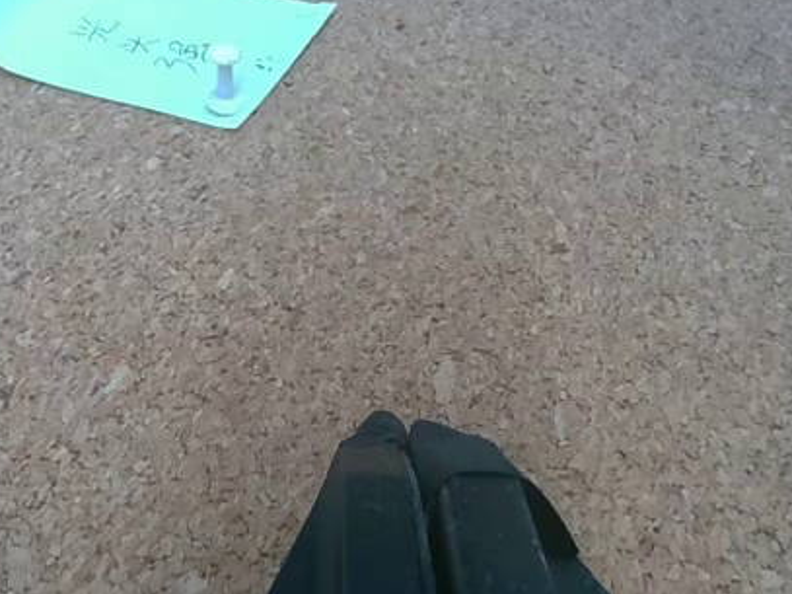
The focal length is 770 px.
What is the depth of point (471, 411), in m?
0.11
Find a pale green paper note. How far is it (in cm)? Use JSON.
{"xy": [67, 16], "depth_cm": 18.0}
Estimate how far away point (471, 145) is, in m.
0.15
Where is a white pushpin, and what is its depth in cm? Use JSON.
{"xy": [222, 55], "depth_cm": 15.1}
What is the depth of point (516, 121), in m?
0.15
